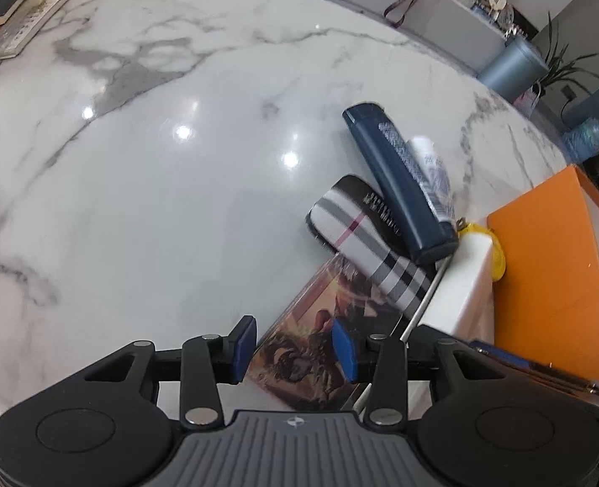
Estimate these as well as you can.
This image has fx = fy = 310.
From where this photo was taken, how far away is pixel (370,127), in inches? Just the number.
8.8

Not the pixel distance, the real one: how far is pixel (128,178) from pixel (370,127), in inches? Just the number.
6.9

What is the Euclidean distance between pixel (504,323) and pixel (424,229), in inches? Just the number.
5.7

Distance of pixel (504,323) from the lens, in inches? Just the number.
9.2

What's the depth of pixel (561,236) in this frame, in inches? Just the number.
7.6

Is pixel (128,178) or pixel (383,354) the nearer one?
pixel (383,354)

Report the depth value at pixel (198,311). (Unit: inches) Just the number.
6.6

